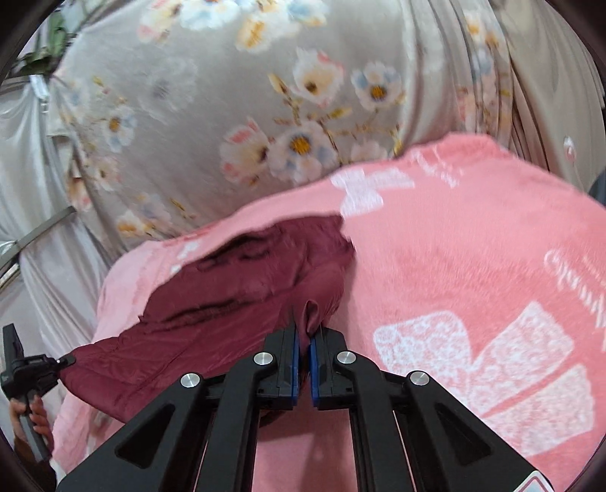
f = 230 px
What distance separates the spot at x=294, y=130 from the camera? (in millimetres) Approximately 631 mm
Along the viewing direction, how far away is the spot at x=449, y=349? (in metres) Approximately 0.198 m
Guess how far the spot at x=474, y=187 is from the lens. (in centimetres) Approximately 42.2 cm
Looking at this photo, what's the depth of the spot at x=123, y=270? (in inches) Approximately 26.9 in
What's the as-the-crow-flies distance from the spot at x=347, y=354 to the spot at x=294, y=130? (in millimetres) Approximately 688 mm
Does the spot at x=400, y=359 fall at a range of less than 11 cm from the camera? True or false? False
